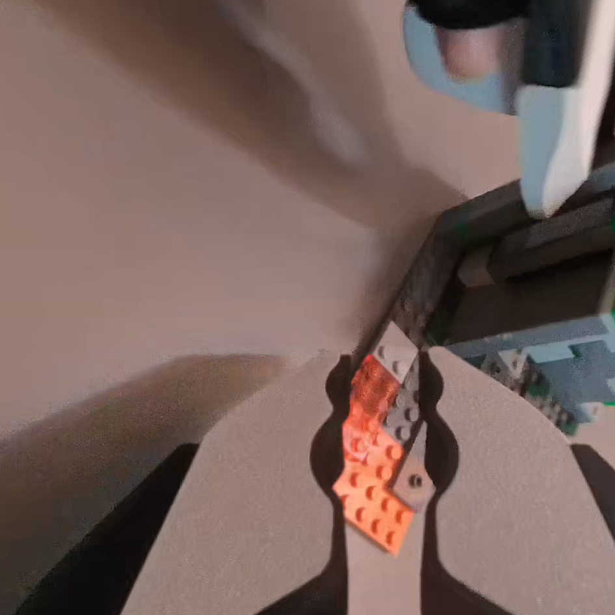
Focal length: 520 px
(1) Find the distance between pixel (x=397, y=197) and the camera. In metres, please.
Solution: Estimated at 0.204m.
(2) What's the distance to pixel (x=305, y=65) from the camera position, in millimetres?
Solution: It's about 190mm away.
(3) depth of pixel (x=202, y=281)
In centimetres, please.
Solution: 15.1cm or so.
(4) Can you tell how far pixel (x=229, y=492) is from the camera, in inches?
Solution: About 3.3in.
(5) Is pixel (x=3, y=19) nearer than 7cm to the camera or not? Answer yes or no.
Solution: no
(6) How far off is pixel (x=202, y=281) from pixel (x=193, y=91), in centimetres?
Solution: About 5.3cm.
